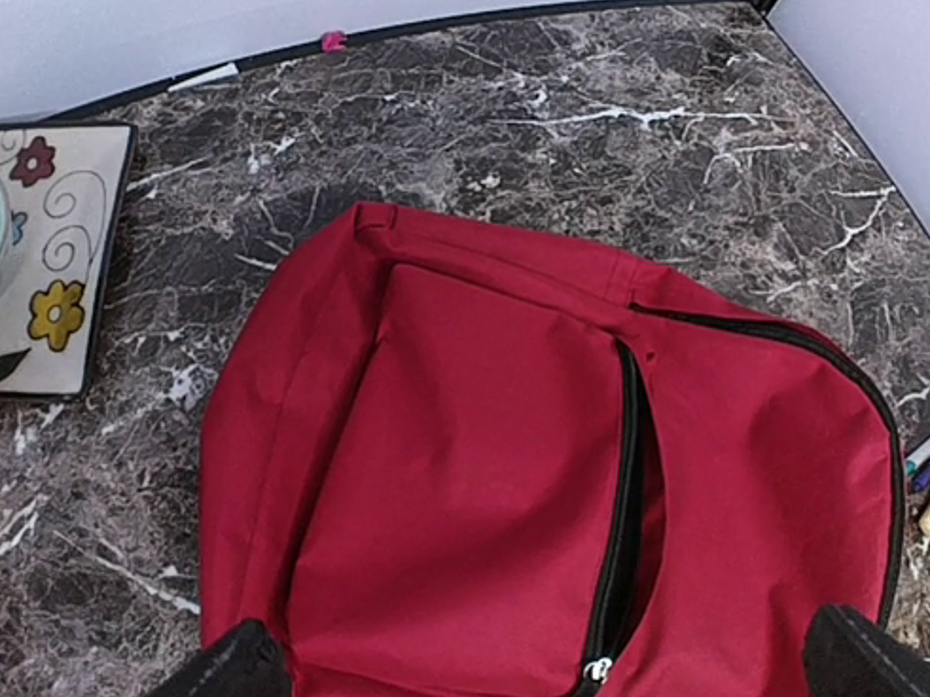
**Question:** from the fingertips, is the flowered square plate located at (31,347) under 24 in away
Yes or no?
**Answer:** yes

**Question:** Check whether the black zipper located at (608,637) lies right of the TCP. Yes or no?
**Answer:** yes

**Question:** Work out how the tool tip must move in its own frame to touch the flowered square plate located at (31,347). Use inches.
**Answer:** 12.5 in left, 2.5 in down, 8.7 in forward

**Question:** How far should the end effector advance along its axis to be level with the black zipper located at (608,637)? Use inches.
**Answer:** 5.7 in

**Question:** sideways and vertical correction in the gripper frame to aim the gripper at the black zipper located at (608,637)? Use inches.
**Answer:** 1.3 in right, 7.2 in down

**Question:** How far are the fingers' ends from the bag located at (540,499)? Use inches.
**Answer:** 9.3 in

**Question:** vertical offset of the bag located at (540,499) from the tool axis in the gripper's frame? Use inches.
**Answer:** 5.2 in down

